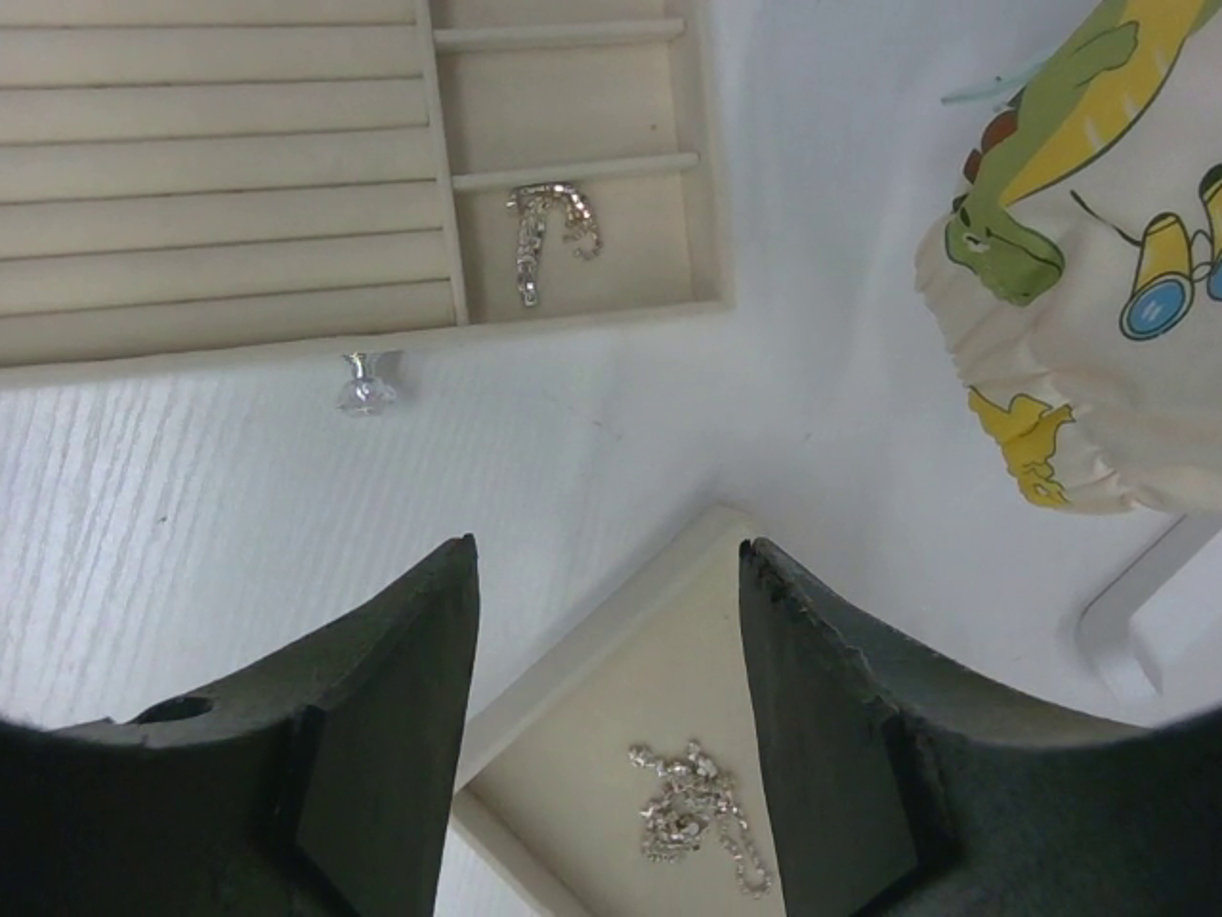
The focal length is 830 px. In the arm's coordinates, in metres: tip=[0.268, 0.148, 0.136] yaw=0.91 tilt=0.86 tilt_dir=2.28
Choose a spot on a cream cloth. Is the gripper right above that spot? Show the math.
Cream cloth: at (1188, 342)
Where the gripper would land: (524, 495)
Error right in the picture ≈ 0.092 m
Error up in the picture ≈ 0.037 m
Picture right, in the arm's axes = (cos(yaw), sin(yaw)) = (cos(0.91), sin(0.91)) = (0.614, 0.790)
Picture up, in the arm's axes = (-sin(yaw), cos(yaw)) = (-0.790, 0.614)
Move = error right · picture right + error up · picture up = 0.092 · (0.614, 0.790) + 0.037 · (-0.790, 0.614) = (0.027, 0.095) m
New position = tip + move = (0.268, 0.148) + (0.027, 0.095) = (0.295, 0.243) m
Distance to move = √(0.027² + 0.095²) = 0.099 m
Lined up (within 0.02 m)? 0.099 ≥ 0.02, so no
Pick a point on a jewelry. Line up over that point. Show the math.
Jewelry: at (699, 803)
Where the gripper would land: (524, 495)
Error right in the picture ≈ 0.061 m
Error up in the picture ≈ -0.111 m
Picture right, in the arm's axes = (cos(yaw), sin(yaw)) = (cos(0.91), sin(0.91)) = (0.614, 0.790)
Picture up, in the arm's axes = (-sin(yaw), cos(yaw)) = (-0.790, 0.614)
Move = error right · picture right + error up · picture up = 0.061 · (0.614, 0.790) + (-0.111) · (-0.790, 0.614) = (0.125, -0.020) m
New position = tip + move = (0.268, 0.148) + (0.125, -0.020) = (0.393, 0.128) m
Distance to move = √(0.125² + (-0.020)²) = 0.127 m
Lined up before the move (within 0.02 m)? 0.127 ≥ 0.02, so no
